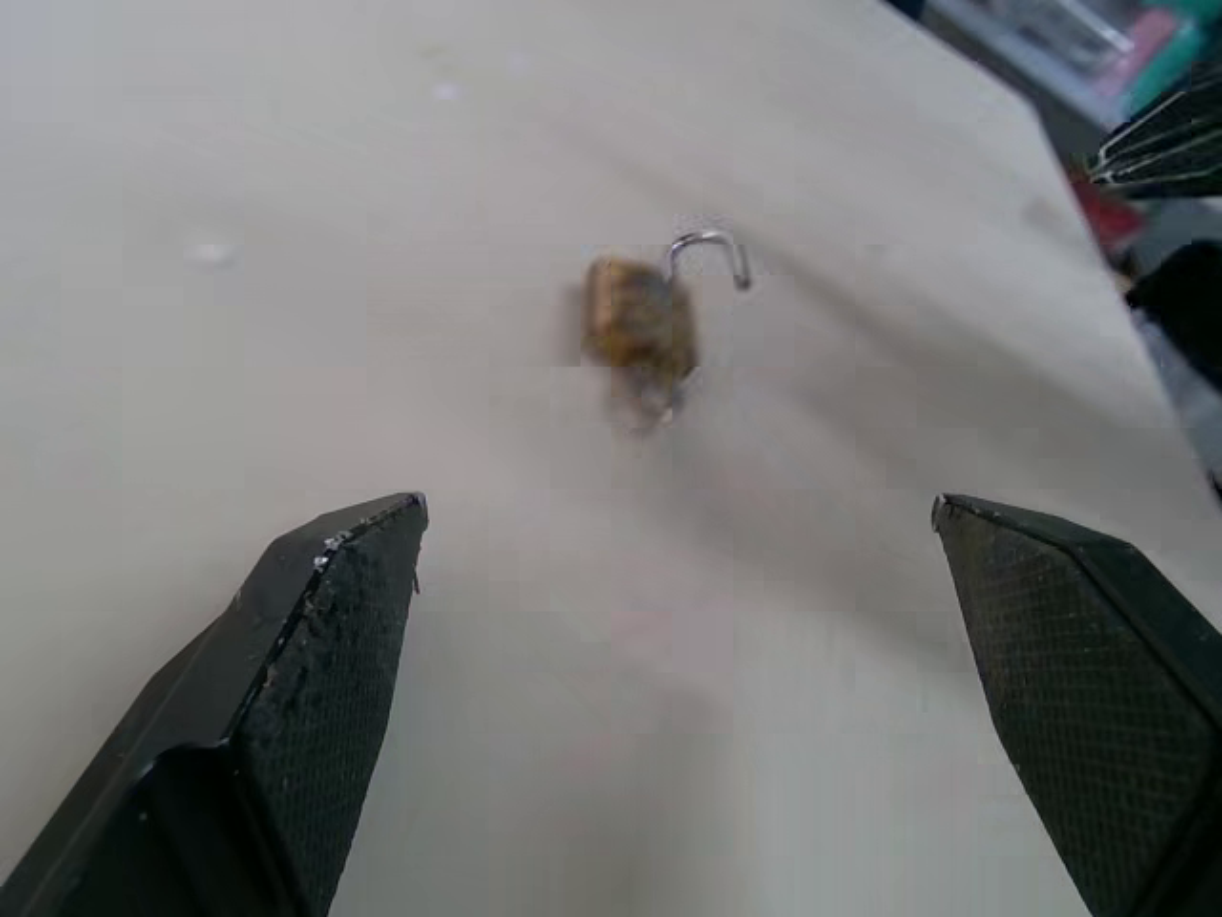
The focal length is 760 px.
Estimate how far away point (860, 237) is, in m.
0.26
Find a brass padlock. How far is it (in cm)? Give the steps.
Pixel: (638, 304)
Edges: (589, 271), (696, 333)
Size in the image = sqrt((696 - 589)**2 + (333 - 271)**2) = 124 px
True size ~ 2.9 cm
Distance from the camera = focal length * true size / size in the image = 760 * 2.9 / 124 = 17.8 cm
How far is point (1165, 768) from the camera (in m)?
0.06
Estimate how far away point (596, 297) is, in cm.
16.9
